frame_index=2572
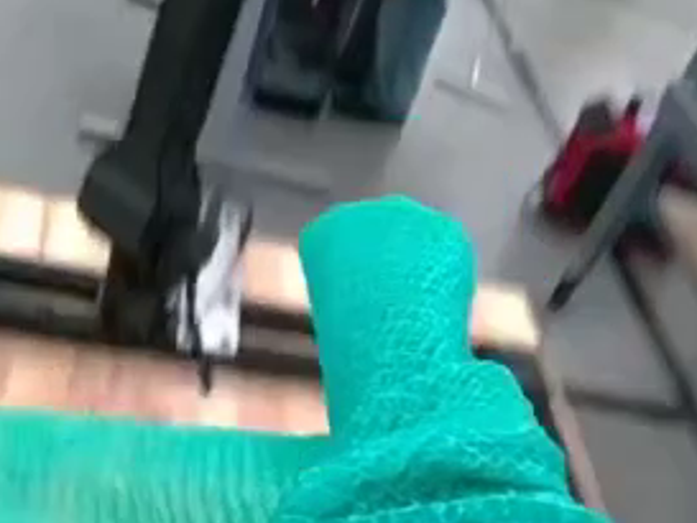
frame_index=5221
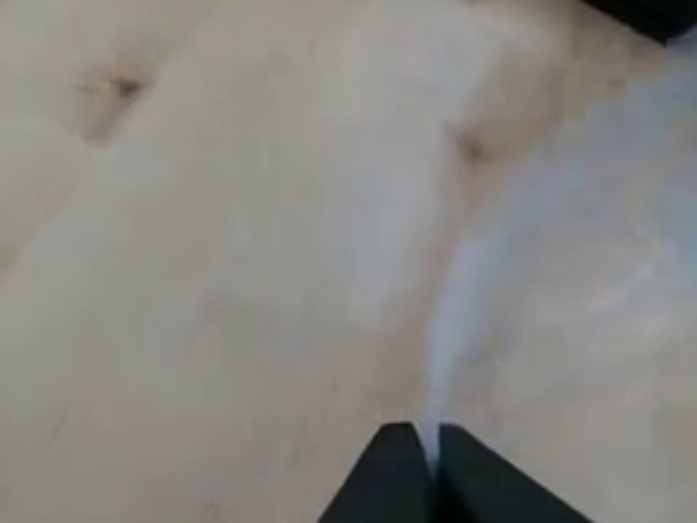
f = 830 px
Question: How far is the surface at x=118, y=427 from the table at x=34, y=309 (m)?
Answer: 0.04

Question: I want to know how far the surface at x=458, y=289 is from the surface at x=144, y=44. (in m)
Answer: 0.12

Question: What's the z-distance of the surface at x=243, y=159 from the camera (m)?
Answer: 0.25

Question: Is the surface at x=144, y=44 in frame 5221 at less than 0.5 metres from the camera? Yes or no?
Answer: Yes.

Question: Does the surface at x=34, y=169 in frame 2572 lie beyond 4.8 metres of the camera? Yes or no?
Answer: No.

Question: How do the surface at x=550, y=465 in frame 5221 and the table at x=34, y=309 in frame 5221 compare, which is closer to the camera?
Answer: table at x=34, y=309 in frame 5221

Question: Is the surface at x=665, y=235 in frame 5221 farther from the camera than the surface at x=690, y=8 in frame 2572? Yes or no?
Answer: No.

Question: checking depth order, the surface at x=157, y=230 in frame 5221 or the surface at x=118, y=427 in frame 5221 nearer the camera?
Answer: surface at x=118, y=427 in frame 5221

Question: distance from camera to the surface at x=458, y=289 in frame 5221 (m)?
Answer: 0.25

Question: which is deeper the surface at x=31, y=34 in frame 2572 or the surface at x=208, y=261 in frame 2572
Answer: surface at x=31, y=34 in frame 2572

